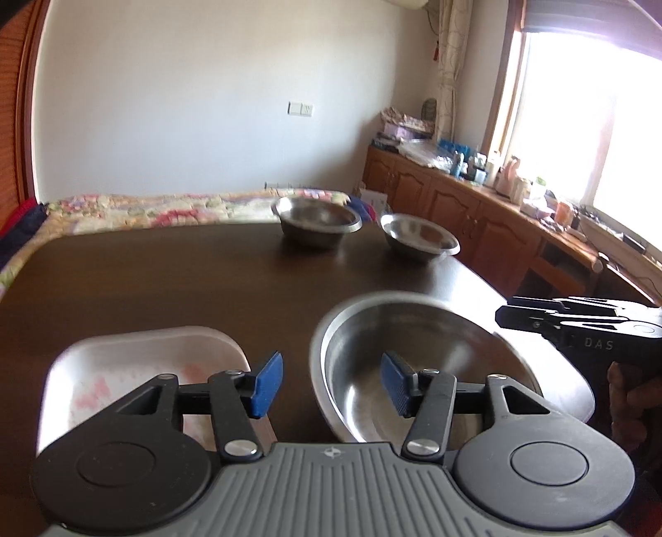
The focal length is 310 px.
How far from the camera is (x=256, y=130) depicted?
6.052ft

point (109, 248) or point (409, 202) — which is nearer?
point (109, 248)

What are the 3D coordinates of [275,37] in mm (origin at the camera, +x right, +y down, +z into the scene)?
(-408, -1642, 1488)

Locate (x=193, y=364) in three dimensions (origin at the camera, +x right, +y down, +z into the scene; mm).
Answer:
(-110, 59, 213)

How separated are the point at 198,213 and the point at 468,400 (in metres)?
1.25

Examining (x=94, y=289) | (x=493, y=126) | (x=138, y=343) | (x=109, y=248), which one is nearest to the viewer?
(x=138, y=343)

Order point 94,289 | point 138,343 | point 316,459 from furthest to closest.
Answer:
point 94,289
point 138,343
point 316,459

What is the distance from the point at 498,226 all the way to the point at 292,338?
133.5cm

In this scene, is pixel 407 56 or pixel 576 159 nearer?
pixel 576 159

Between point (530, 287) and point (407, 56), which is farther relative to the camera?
point (407, 56)

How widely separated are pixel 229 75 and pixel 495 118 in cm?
172.0

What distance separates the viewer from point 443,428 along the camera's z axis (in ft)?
0.22

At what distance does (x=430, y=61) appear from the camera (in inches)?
75.84

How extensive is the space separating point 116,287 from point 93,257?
0.10 m

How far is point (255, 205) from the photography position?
50.98 inches

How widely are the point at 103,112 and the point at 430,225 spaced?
2.08 metres

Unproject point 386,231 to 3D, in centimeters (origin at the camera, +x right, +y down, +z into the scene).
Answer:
(7.3, -8.7, 46.0)

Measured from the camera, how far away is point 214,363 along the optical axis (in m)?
0.21

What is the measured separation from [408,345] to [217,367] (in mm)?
144

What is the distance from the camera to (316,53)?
1657mm

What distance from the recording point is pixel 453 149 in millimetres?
1795

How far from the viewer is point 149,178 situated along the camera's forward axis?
1.70m

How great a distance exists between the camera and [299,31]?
1514 millimetres
